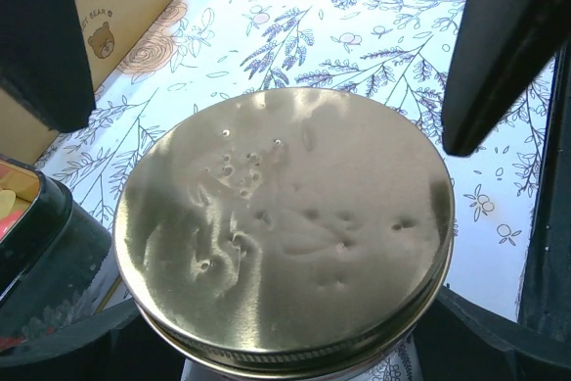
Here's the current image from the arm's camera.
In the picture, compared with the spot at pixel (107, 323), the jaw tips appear higher.
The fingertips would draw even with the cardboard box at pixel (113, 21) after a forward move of 0.157 m.
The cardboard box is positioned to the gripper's left.
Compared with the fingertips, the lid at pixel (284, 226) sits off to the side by 0.003 m left.
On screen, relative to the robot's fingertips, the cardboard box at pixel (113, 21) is higher.
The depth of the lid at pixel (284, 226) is 0.087 m.
